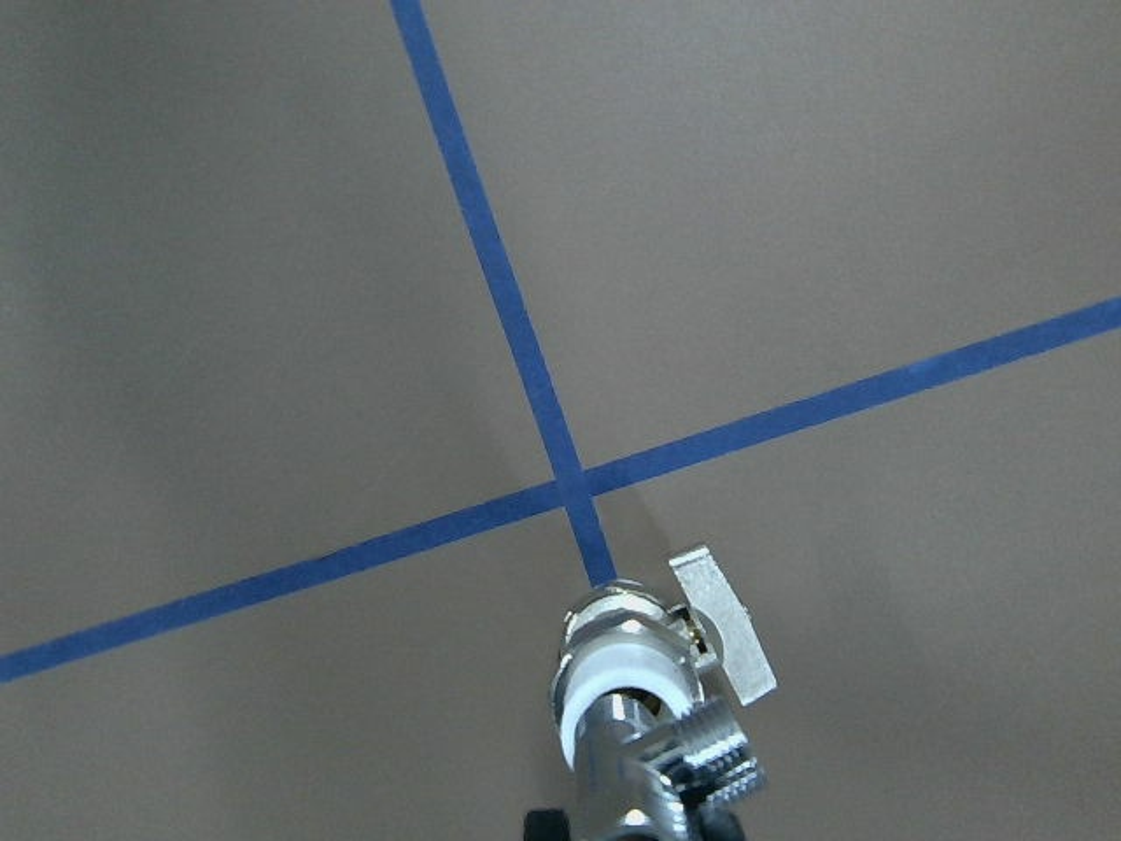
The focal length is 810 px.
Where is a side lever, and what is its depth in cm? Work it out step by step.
Position in the image: (724, 624)
Edges: (690, 553), (763, 694)
Apparent size = √((763 - 690)² + (694 - 553)²) = 159 px
Physical size ≈ 4.8 cm
Depth = focal length · physical size / apparent size = 810 · 4.8 / 159 = 24.5 cm
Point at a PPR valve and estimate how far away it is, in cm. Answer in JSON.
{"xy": [617, 677], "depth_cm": 20.1}
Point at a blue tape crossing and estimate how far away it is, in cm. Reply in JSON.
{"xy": [568, 475], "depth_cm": 28.7}
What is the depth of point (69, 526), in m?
0.303
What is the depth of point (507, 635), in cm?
29.1
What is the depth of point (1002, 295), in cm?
27.2
